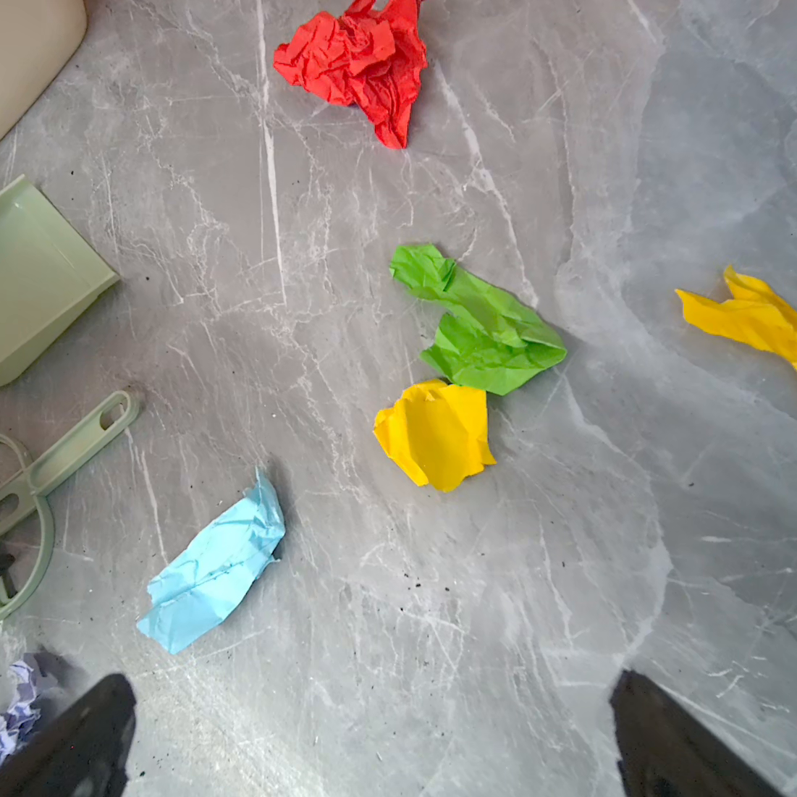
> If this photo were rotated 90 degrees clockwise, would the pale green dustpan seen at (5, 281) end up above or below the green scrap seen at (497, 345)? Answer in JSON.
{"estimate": "above"}
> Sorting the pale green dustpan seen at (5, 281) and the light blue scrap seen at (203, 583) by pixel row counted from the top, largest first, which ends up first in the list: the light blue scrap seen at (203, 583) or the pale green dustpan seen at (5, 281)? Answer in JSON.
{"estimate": "the light blue scrap"}
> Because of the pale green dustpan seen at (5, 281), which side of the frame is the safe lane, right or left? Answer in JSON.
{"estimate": "right"}
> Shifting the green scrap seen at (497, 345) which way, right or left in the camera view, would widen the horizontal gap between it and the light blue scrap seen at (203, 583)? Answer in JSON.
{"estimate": "right"}
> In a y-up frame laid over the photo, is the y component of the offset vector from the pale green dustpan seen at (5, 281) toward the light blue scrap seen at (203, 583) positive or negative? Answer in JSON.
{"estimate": "negative"}
